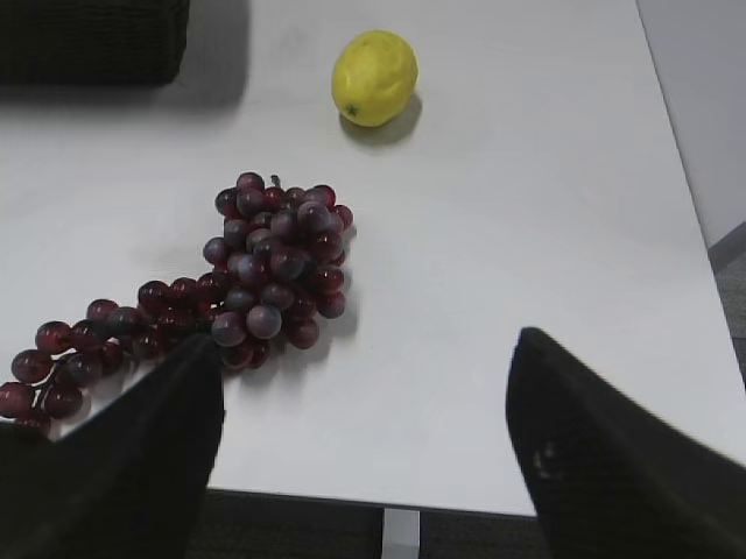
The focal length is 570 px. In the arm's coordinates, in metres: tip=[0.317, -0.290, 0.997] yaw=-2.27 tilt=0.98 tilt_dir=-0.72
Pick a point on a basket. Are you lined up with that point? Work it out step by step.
Basket: pixel (55, 41)
Where the gripper would land, going straight down: (350, 524)
Offset right in the picture ≈ -0.205 m
Offset up in the picture ≈ 0.297 m
Picture right, in the arm's axes = (cos(yaw), sin(yaw)) = (cos(-2.27), sin(-2.27)) = (-0.644, -0.765)
Picture up, in the arm's axes = (-sin(yaw), cos(yaw)) = (0.765, -0.644)
Move = offset right × picture right + offset up × picture up = -0.205 × (-0.644, -0.765) + 0.297 × (0.765, -0.644) = (0.359, -0.034) m
Target = tip + move = (0.317, -0.290) + (0.359, -0.034) = (0.676, -0.324) m
Length of the move = √(0.359² + (-0.034)²) = 0.361 m
Lined up (within 0.02 m)? 0.361 ≥ 0.02, so no
